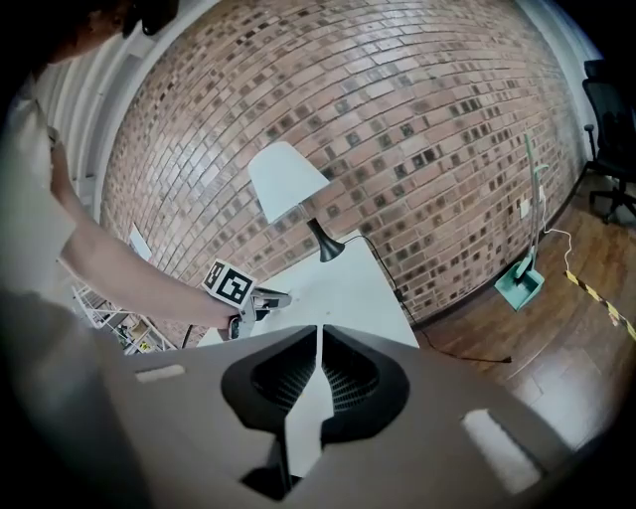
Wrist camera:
> Judge whether the point at (290, 168) lies more than 82 cm away from the camera.
No
> I want to know how far the point at (378, 188) is from the camera. Measure in cm.
49.9 cm
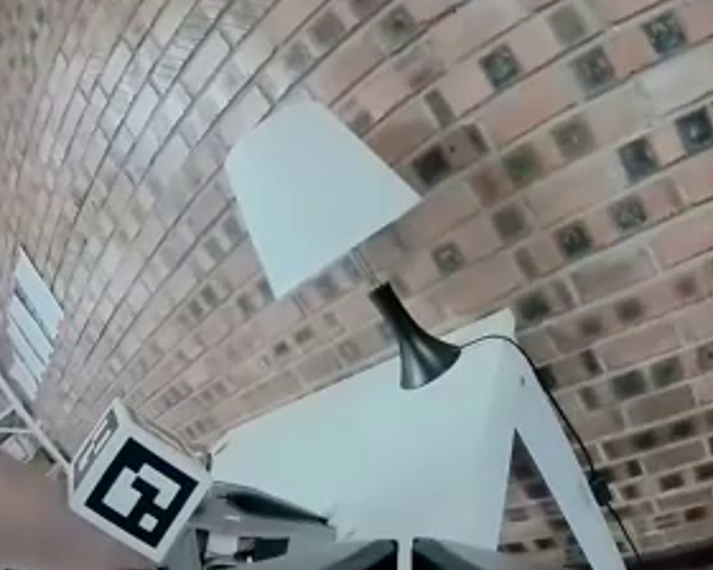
> Judge whether the point at (490, 474) lies more than 40 cm away from the camera.
No
> I want to know how far the point at (339, 237) is from the camera. Measure in cm.
39.3 cm
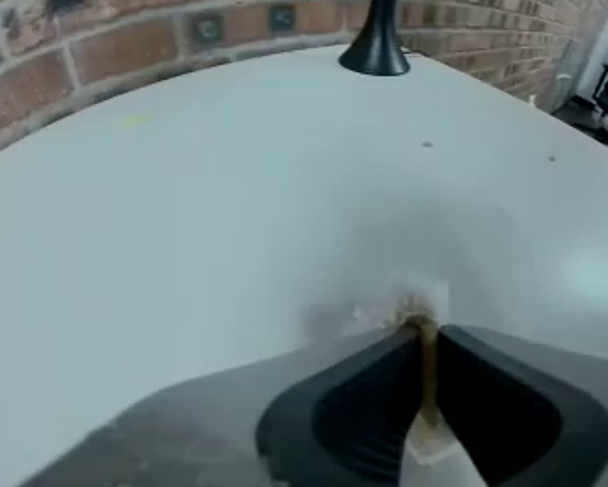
> Judge whether the point at (350, 212) lies more than 10 cm away from the camera.
Yes
> I want to know how far the point at (597, 92) is from the camera. Measure in cm.
110.6 cm
